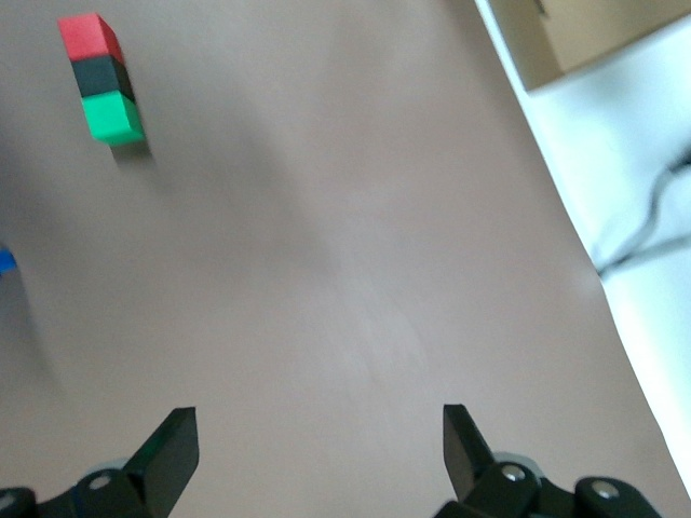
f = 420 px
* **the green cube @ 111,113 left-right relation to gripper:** left
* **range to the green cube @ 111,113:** 37.1 cm
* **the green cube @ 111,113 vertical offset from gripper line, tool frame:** up: 16.6 cm
